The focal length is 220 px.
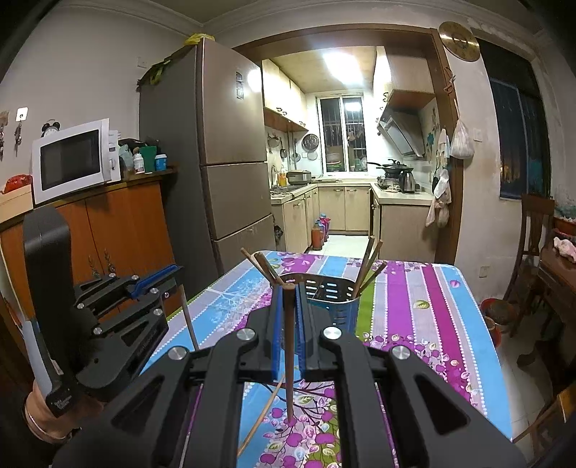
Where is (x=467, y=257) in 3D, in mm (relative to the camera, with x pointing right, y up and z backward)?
(1297, -137, -1213)

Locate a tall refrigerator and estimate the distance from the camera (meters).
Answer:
[229, 151], 1.024 meters

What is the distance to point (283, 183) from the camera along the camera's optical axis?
3032mm

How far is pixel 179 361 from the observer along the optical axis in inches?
2.38

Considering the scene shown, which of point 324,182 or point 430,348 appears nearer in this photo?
point 430,348

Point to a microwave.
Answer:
(71,158)

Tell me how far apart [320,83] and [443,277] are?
322.4cm

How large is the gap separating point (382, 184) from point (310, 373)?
2344 mm

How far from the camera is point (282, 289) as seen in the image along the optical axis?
0.392 feet

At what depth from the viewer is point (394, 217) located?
159.1cm

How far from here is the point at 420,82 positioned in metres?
1.164

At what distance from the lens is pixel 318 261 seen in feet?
2.528

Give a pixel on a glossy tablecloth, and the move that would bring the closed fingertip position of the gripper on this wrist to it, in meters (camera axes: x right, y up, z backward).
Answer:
(425, 306), offset (0.339, -0.133, -0.329)

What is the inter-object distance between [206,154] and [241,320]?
0.735 meters

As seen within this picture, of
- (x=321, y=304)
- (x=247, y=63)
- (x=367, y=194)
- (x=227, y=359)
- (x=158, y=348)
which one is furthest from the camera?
(x=367, y=194)

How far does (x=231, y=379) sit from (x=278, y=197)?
199.1 cm

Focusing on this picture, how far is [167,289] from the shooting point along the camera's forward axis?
0.169m

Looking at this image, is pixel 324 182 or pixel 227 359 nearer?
pixel 227 359

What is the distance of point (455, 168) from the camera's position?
1.098 metres

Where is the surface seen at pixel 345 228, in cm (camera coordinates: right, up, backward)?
(83.7, 14.9, -324.0)
